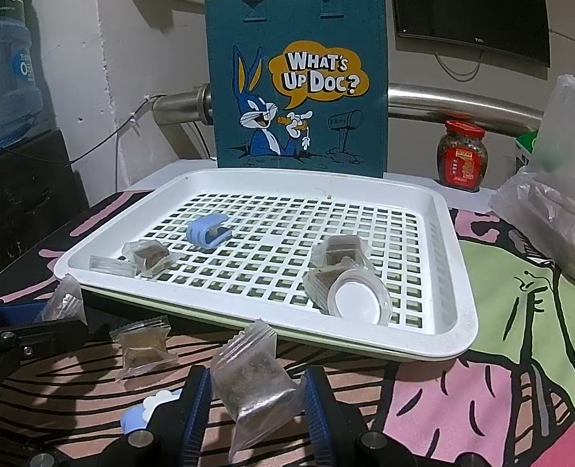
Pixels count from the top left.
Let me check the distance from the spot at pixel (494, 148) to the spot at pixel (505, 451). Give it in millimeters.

1659 millimeters

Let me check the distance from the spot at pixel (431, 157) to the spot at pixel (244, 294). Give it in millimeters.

1508 millimeters

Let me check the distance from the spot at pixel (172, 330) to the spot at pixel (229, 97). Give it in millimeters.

379 millimeters

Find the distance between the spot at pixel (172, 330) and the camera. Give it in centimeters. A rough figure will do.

21 centimeters

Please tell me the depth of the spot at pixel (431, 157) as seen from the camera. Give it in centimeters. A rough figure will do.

149 centimeters

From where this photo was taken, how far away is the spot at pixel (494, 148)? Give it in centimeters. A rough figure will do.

140 centimeters

